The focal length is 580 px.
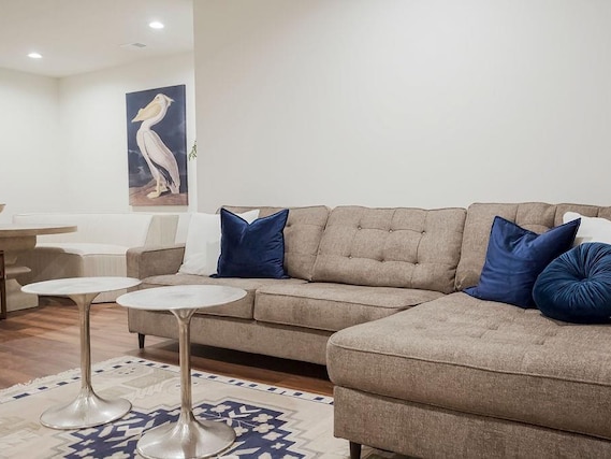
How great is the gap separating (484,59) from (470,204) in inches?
32.0

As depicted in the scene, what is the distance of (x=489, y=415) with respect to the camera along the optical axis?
5.61 feet

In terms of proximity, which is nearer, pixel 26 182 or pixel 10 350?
pixel 10 350

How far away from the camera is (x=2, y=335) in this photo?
4.04 meters

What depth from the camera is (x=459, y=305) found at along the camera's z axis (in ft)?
8.10

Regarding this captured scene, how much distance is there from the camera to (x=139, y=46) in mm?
5802

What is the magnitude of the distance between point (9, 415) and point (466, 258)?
2217 mm

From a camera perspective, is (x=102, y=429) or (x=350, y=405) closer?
(x=350, y=405)

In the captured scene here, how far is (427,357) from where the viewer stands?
180 cm

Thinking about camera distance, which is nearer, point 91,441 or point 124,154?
point 91,441

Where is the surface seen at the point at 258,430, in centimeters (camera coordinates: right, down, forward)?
(-19, 79, 231)

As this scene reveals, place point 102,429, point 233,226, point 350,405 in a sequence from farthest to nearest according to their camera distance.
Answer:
point 233,226, point 102,429, point 350,405

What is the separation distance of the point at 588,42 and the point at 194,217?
8.19 feet

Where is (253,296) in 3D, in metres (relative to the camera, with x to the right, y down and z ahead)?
(-0.27, 0.35, 3.03)

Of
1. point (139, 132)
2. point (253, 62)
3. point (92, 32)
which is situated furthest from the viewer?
point (139, 132)

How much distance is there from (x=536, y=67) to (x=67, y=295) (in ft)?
8.41

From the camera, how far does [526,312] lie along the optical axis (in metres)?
2.34

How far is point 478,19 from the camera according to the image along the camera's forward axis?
324 centimetres

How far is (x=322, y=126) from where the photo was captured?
12.7 feet

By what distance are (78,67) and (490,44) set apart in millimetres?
5058

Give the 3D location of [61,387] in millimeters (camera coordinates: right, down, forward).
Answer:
(-1199, 777, 2891)

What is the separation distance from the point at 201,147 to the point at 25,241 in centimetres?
169

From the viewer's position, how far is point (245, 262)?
11.1 ft
